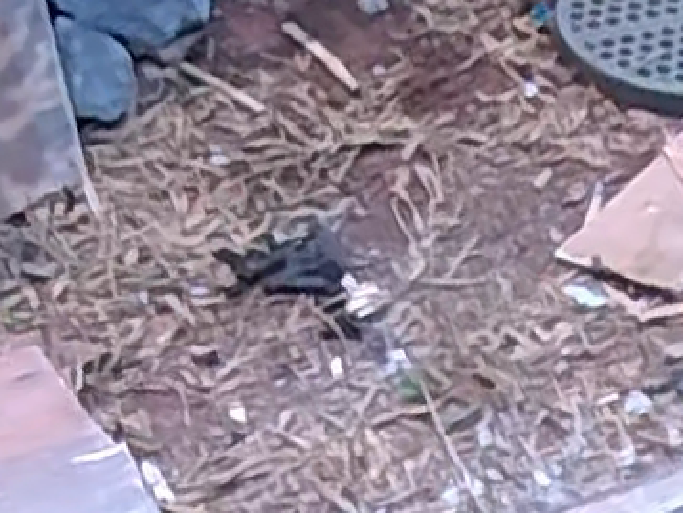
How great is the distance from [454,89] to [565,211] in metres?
0.134

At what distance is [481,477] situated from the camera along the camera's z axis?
65.7 centimetres

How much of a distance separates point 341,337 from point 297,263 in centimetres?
5.8

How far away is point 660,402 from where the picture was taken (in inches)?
27.07

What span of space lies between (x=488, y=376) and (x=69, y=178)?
0.975 ft

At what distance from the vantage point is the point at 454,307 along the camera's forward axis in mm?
734

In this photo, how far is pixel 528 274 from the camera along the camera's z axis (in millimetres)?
761

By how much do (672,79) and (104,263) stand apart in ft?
1.296

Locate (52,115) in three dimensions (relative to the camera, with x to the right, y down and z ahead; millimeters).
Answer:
(-183, -88, 841)

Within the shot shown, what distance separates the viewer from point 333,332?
2.362ft

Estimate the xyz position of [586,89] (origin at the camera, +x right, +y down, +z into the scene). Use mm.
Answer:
(164, -112, 903)

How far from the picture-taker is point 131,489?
566mm

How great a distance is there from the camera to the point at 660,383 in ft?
2.291

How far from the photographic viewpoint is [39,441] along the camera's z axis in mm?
607

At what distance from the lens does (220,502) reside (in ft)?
2.133

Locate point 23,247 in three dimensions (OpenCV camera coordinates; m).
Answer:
(-0.191, -0.005, 0.797)
